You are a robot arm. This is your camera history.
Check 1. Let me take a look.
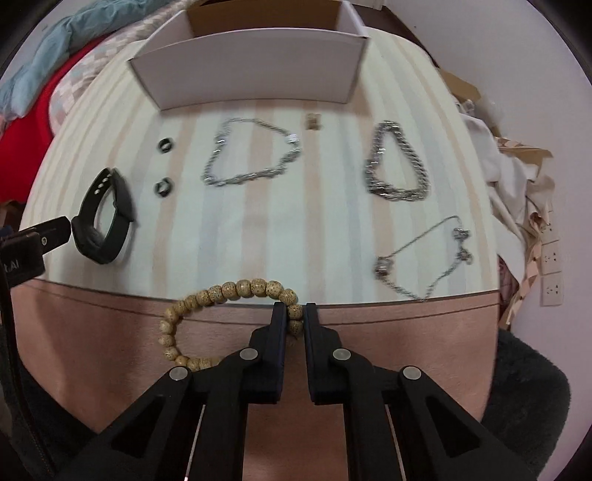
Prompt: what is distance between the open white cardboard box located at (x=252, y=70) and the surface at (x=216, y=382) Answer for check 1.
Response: 19.7cm

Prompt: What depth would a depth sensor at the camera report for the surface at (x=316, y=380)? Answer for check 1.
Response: 7.0cm

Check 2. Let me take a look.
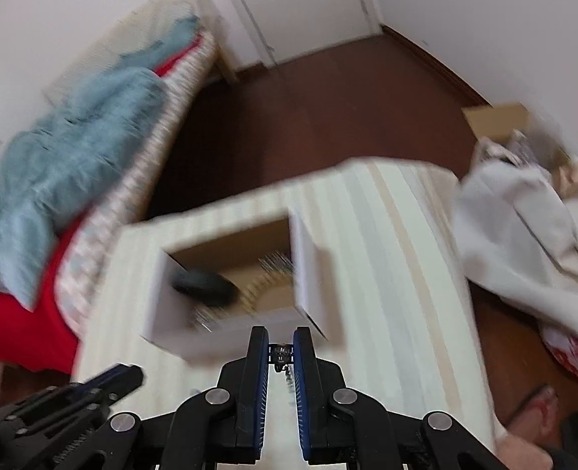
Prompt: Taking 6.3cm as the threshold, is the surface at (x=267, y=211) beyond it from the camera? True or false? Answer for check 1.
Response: true

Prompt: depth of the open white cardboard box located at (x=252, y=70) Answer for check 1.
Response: 13.4cm

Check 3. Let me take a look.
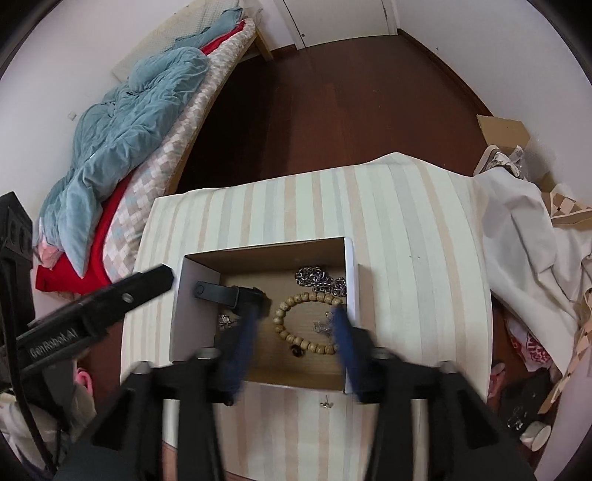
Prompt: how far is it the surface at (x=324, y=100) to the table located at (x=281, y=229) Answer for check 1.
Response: 12.5cm

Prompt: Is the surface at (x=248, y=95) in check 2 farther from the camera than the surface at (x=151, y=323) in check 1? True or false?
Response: true

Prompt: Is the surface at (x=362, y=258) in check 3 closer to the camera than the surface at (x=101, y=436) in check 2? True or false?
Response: false

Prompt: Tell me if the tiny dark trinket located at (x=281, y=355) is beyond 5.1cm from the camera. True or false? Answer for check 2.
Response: true

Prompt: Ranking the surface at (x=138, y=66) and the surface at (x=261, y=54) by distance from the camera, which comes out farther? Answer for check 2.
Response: the surface at (x=261, y=54)

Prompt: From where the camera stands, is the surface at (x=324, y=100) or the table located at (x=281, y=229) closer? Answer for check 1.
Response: the table located at (x=281, y=229)

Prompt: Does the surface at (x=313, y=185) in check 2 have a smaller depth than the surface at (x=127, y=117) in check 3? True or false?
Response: true

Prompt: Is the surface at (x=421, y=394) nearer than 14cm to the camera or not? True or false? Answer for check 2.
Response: false

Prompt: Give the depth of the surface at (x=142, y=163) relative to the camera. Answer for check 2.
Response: 81.0cm

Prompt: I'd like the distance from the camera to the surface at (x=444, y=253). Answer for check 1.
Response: 14.0cm

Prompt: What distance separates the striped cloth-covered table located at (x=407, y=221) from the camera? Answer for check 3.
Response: 23.3cm

